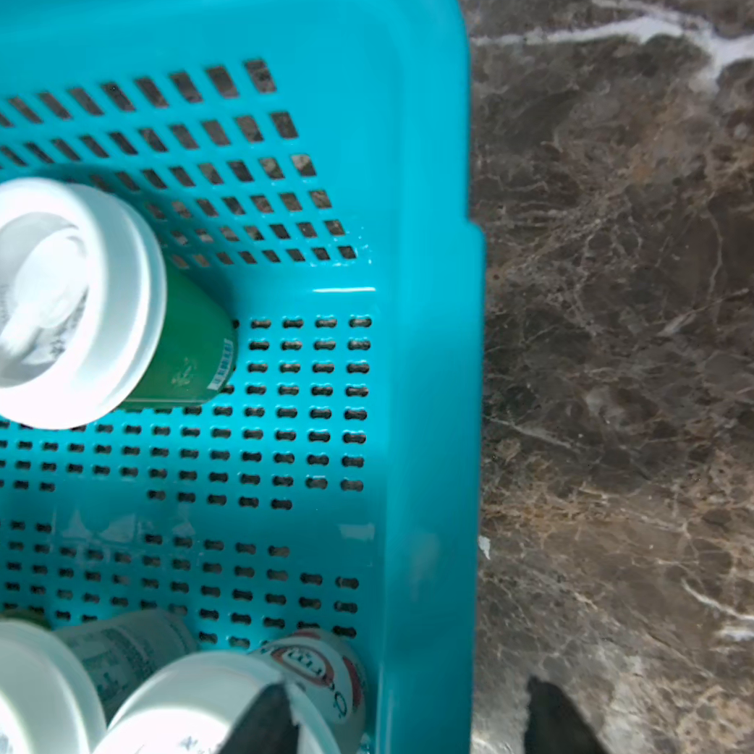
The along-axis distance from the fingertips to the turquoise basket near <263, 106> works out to 8.8 cm.
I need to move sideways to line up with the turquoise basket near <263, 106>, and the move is 3.9 cm left.
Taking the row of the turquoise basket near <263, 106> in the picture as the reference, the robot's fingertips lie below it.
